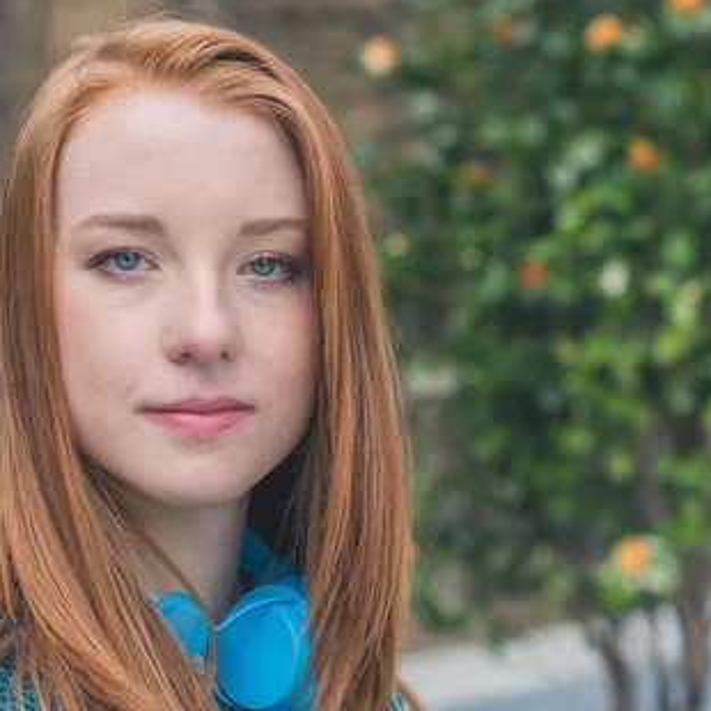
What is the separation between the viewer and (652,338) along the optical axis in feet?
12.2

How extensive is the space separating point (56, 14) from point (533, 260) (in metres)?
6.02

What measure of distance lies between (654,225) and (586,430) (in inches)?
14.3

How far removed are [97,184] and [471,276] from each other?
2.48m

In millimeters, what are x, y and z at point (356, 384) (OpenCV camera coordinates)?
(1, 20, 1516)

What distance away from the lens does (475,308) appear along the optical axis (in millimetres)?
3800

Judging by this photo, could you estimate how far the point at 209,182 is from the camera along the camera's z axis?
4.65ft

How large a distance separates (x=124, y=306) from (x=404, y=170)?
257 cm

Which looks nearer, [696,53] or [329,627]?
[329,627]

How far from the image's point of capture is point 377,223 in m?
3.94

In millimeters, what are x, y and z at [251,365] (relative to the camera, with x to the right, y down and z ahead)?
(-68, 7, 1445)

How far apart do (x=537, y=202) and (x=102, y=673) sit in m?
2.57

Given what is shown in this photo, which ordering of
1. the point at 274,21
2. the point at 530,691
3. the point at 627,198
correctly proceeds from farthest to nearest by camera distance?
the point at 274,21 → the point at 530,691 → the point at 627,198

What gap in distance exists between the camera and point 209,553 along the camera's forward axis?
1.56 m

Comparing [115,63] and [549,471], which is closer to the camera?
[115,63]

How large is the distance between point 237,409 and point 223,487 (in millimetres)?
53

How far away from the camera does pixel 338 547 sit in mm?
1555

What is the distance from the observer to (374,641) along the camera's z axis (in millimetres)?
1572

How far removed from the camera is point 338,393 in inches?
59.5

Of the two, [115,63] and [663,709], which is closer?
[115,63]

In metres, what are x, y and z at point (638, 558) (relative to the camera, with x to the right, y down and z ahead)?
(0.47, 0.34, 3.65)

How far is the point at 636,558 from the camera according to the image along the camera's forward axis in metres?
3.65

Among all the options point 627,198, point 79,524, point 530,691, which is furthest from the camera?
point 530,691
